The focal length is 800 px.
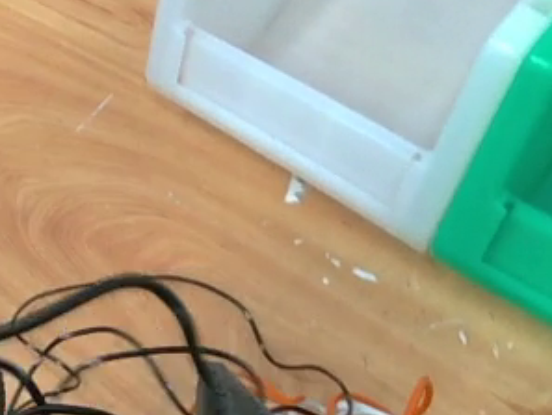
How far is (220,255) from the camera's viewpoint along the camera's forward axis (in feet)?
0.977

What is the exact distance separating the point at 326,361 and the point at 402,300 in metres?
0.033

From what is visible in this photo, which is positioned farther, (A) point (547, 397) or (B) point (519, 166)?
(A) point (547, 397)

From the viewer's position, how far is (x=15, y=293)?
12.01 inches

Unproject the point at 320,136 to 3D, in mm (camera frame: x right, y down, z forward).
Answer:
(13, -22, 267)

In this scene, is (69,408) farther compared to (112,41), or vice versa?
(112,41)

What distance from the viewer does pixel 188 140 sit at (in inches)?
12.63

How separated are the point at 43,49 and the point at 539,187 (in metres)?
0.212

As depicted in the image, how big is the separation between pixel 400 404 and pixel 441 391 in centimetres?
1.3

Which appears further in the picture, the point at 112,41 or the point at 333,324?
the point at 112,41

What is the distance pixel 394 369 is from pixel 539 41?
0.363 ft

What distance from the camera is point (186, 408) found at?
0.907ft

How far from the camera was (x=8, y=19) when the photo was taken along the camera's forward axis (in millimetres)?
364

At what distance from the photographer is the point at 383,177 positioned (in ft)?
0.847

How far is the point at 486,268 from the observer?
24.6cm

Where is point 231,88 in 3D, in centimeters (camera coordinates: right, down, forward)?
(-1.6, -4.1, 28.1)

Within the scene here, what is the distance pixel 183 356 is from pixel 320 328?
0.050 meters

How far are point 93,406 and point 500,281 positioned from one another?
144 millimetres

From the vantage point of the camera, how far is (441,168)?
24.3 centimetres

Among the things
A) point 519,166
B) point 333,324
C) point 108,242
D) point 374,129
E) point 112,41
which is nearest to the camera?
point 519,166

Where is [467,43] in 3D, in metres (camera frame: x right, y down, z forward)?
(0.068, -0.059, 0.317)

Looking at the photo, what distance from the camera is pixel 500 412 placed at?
26.1 centimetres

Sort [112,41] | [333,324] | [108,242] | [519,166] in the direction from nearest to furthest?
[519,166]
[333,324]
[108,242]
[112,41]
